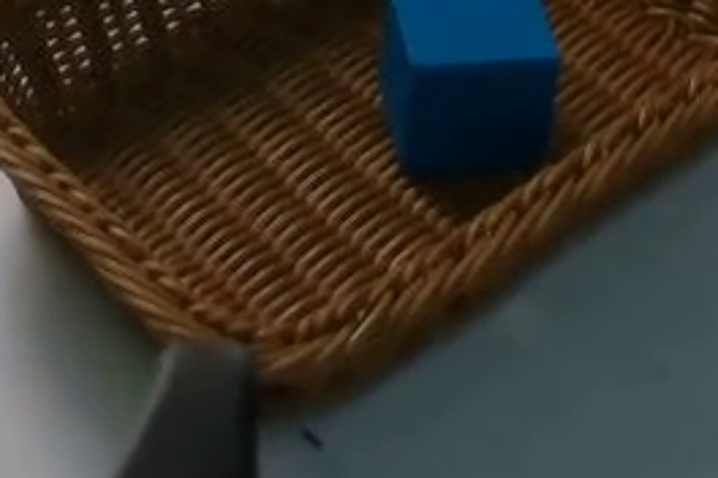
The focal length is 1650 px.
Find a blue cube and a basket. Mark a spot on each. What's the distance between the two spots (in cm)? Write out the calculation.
Blue cube: at (466, 52), depth ≈ 53.6 cm
Basket: at (164, 71), depth ≈ 59.9 cm
Difference across the image ≈ 10.1 cm
Depth difference = 59.9 − 53.6 = 6.3 cm
Straight-line distance = √(difference across the image² + depth difference²) = √(10.1² + 6.3²) = 11.9 cm
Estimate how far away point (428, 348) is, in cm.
51.9
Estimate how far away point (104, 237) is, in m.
0.469
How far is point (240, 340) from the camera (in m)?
0.444
